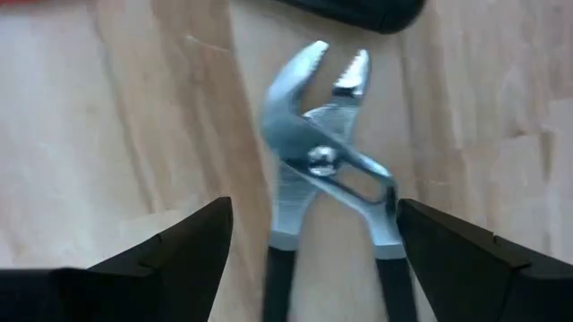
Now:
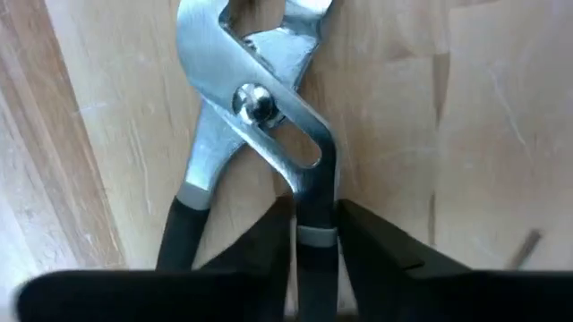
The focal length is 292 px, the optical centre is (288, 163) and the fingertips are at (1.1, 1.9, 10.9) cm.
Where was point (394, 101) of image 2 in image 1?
[514, 166]
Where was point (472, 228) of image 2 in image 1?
out of view
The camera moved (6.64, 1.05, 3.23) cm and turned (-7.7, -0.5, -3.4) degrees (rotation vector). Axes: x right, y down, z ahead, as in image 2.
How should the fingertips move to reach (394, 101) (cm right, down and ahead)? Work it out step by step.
In image 1: (514, 166)
Lens distortion: small
With the camera's turn undone = (514, 166) rotated by (7.7, 0.5, 3.4) degrees = (520, 140)
Shift in x = 520 - 394 = 126 px
Pixels from centre = 520 - 288 = 232 px
Depth = (focal length * move right - pixels from centre * move ahead) / shift = (292 * 6.64 - 232 * 3.23) / 126 = (1938.88 - 749.36) / 126 = 1189.52 / 126 = 9.4 cm
Right of the camera = (x - centre x) * depth / focal length = (394 - 288) * 9.4 / 292 = 3.4 cm
Down from the camera = (y - centre y) * depth / focal length = (101 - 163) * 9.4 / 292 = -2.0 cm
From the fingertips = (right, down, depth) - fingertips = (3.4, -2.0, 9.4) - (1.1, 1.9, 10.9) = (2.3, -3.9, -1.5) cm
Between the fingers? no
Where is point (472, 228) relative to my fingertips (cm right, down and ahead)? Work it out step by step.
In image 1: out of view, so can't triangulate
Depth by eye ~ 10.3 cm
Right of the camera = (x - centre x) * depth / focal length = (472 - 288) * 10.3 / 292 = 6.5 cm
Down from the camera = (y - centre y) * depth / focal length = (228 - 163) * 10.3 / 292 = 2.3 cm
From the fingertips = (right, down, depth) - fingertips = (6.5, 2.3, 10.3) - (1.1, 1.9, 10.9) = (5.4, 0.4, -0.6) cm
Between the fingers? no
